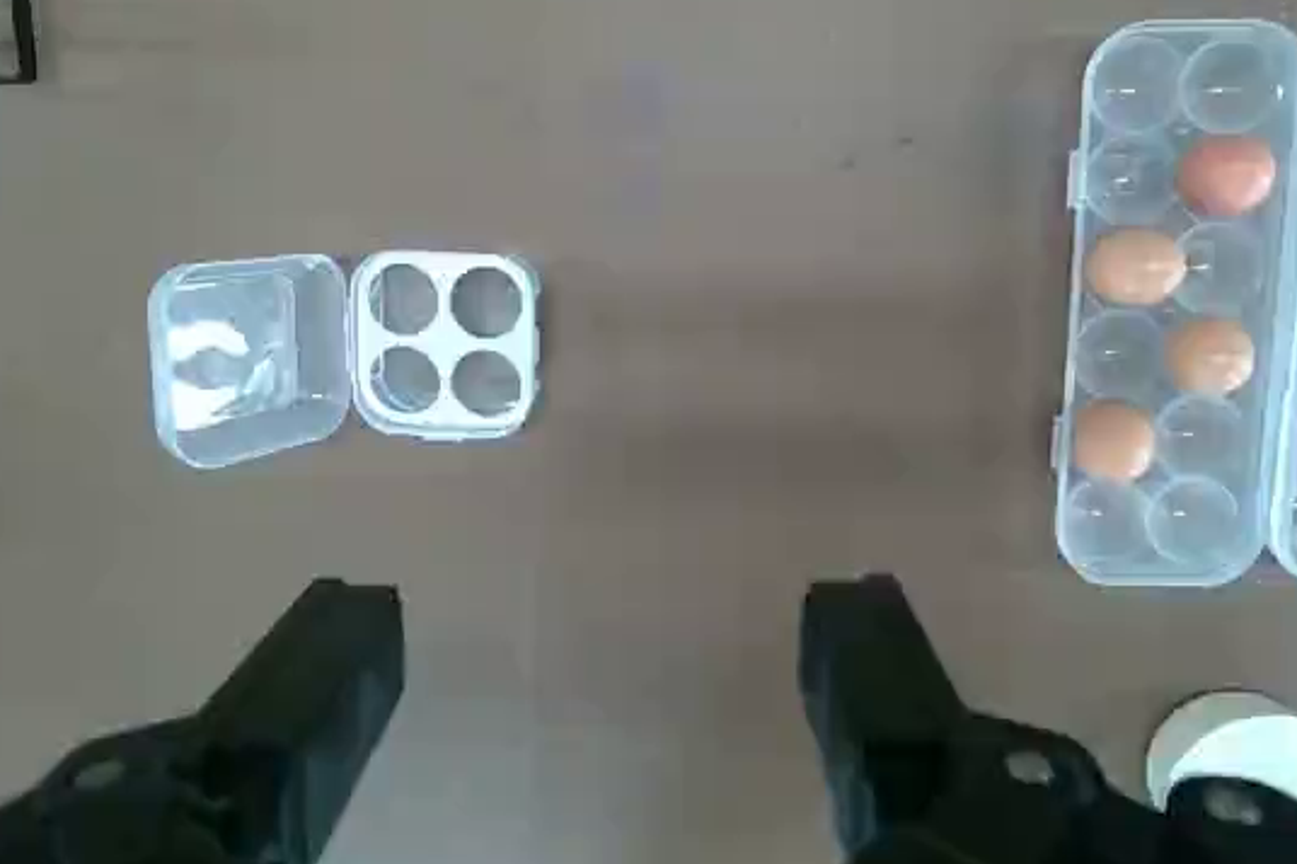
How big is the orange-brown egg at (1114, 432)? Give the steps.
True span ≈ 4.0 cm
Edge pixels: (1107, 477), (1120, 403)
Apparent span = √((1120 - 1107)² + (477 - 403)²) = 75 px
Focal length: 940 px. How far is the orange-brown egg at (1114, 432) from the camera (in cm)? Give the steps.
Distance = focal length · true span / apparent span = 940 · 4.0 / 75 = 50.1 cm
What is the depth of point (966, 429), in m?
0.544
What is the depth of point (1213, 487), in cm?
51.9
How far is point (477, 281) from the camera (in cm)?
53.0
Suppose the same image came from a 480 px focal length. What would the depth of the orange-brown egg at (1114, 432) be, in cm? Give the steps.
Distance = focal length · true span / apparent span = 480 · 4.0 / 75 = 25.6 cm
